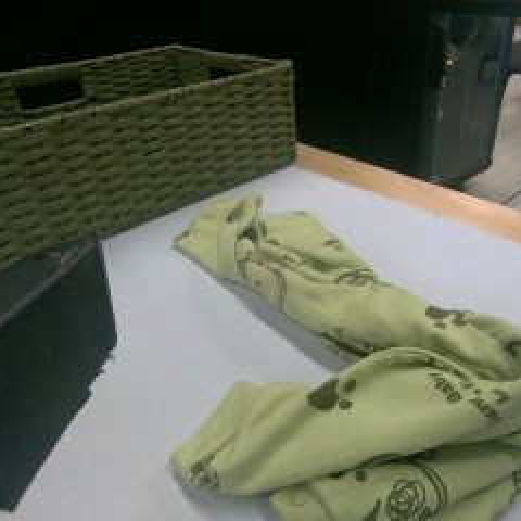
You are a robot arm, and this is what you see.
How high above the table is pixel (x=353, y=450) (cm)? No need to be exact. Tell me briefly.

Measured up from the table, pixel (x=353, y=450) is at 4cm.

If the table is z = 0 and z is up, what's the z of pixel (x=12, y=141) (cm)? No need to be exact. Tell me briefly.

Measured up from the table, pixel (x=12, y=141) is at 11cm.

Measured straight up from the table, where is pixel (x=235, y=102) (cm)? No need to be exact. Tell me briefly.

Relative to the table, the height of pixel (x=235, y=102) is 9cm.

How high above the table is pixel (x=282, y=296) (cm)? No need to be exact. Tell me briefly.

Measured up from the table, pixel (x=282, y=296) is at 3cm.

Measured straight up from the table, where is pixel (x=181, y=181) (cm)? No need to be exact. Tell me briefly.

Pixel (x=181, y=181) is 3cm above the table.

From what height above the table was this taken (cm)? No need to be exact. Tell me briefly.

The camera is 22cm above the table.

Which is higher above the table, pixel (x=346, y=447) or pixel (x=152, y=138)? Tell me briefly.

Of pixel (x=346, y=447) and pixel (x=152, y=138), pixel (x=152, y=138) is higher.

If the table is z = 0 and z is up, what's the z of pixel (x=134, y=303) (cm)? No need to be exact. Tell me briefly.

Relative to the table, the height of pixel (x=134, y=303) is 0cm.

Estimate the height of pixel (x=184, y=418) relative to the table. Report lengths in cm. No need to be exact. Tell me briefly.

Pixel (x=184, y=418) is 0cm above the table.

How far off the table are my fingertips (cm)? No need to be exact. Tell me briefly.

The tool tip's height over the table is 16cm.

